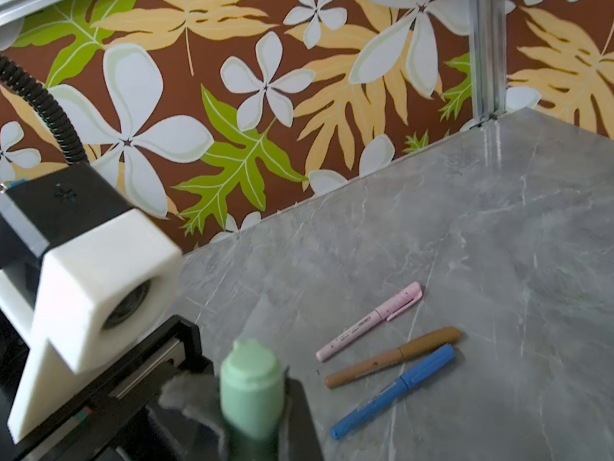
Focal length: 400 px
1. I want to know how far the pink pen at (369, 321) is from the camera. Tell me briefly.
0.46 m, roughly.
2. Find the distance between the pink pen at (369, 321) and the point at (63, 39). Answer in a sentence.
It's about 0.51 m.
3. Let me know the depth of the point at (602, 112). Tell me briefly.
0.59 m.
4. Find out if the point at (257, 216) is farther than 1.1 m from the camera
no
